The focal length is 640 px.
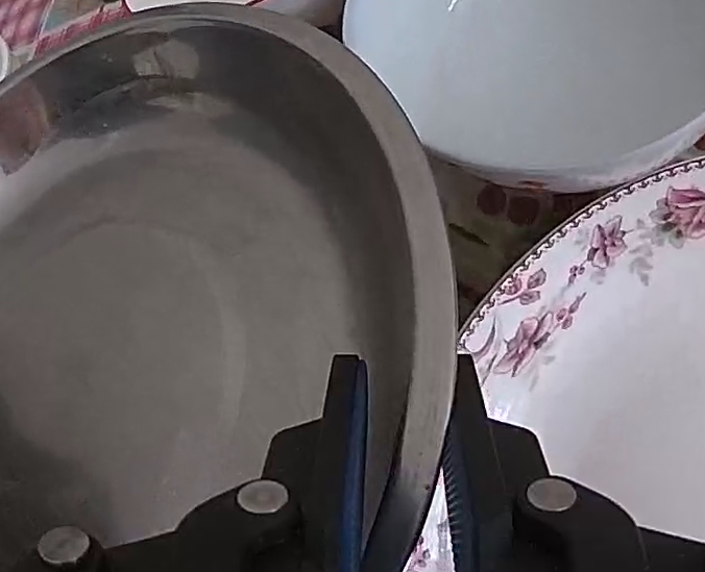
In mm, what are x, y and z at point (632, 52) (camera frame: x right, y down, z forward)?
(79, -64, 159)

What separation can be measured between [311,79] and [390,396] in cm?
7.9

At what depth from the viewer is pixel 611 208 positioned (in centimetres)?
14.6

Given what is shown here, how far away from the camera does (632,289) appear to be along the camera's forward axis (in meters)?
0.156

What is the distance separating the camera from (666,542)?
0.242 feet

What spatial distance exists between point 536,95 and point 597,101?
0.018 metres

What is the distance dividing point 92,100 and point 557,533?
193 millimetres

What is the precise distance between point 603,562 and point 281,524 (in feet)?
0.132

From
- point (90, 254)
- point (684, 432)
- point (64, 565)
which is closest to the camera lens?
point (64, 565)

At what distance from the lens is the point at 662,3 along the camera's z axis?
6.15 inches

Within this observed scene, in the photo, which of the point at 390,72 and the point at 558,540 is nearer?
the point at 558,540

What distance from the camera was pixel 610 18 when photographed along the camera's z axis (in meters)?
0.165

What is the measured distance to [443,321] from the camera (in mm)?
112

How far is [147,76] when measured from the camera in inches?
7.49

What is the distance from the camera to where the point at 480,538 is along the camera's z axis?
7.8 centimetres

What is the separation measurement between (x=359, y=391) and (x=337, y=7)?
135 mm

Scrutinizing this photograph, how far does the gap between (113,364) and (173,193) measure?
0.176 ft

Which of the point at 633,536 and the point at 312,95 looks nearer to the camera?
the point at 633,536

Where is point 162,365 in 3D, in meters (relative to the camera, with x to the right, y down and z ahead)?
(-0.052, 0.022, 0.168)

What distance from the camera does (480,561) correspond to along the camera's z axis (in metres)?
0.075

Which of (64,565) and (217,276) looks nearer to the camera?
(64,565)

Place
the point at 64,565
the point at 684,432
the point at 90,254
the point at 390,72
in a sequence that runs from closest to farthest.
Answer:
the point at 64,565 → the point at 684,432 → the point at 390,72 → the point at 90,254

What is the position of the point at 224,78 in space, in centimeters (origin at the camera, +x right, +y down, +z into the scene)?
(-3.8, -6.0, 17.8)
